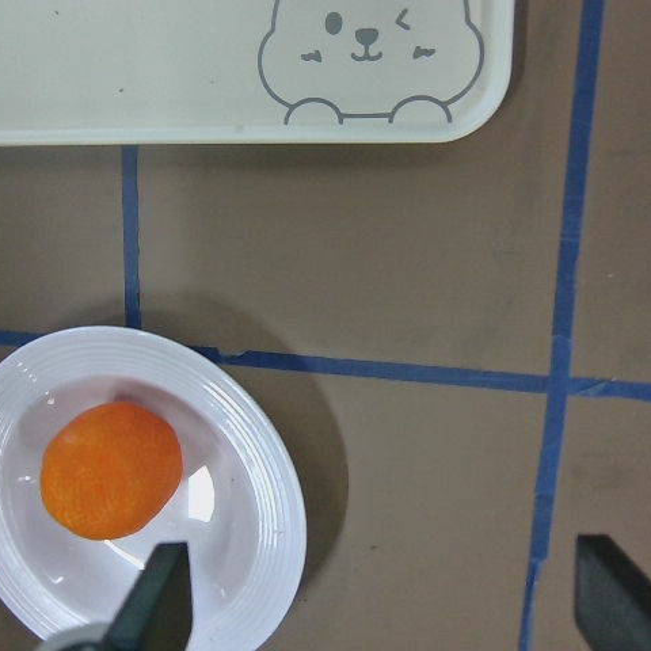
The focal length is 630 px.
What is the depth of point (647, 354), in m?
0.32
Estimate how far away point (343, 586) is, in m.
0.38
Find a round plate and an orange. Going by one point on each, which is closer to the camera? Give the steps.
Round plate: at (238, 511), depth: about 37.7 cm
Orange: at (110, 474), depth: about 32.6 cm
Depths: 32.6 < 37.7
Answer: orange
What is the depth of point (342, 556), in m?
0.38
